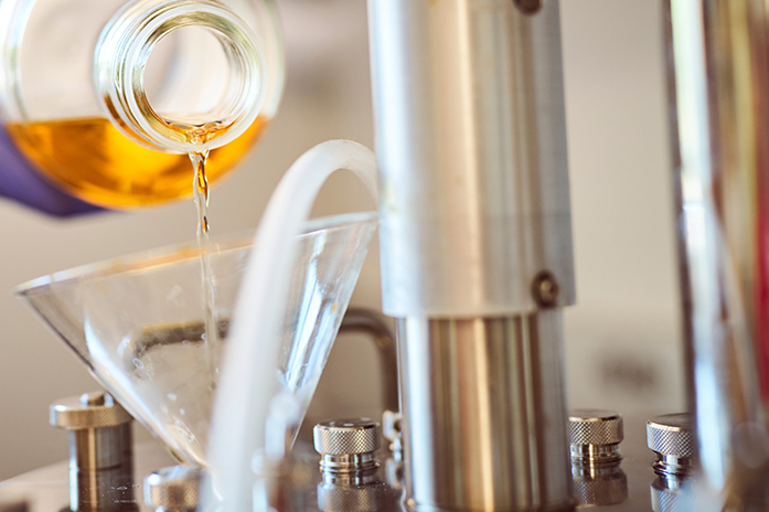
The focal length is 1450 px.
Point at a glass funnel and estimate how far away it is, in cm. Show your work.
Pixel: (170, 323)
Edge pixels: (75, 350), (355, 280)
Apparent size = sqrt((355 - 75)**2 + (350 - 280)**2) = 289 px
Physical size ~ 7.7 cm
Distance = focal length * physical size / apparent size = 1450 * 7.7 / 289 = 38.6 cm
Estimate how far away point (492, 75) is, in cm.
34.0
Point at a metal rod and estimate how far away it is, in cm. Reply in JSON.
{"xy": [472, 198], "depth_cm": 33.7}
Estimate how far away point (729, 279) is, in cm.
31.1
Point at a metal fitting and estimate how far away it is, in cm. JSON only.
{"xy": [95, 462], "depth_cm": 42.6}
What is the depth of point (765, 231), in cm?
30.7
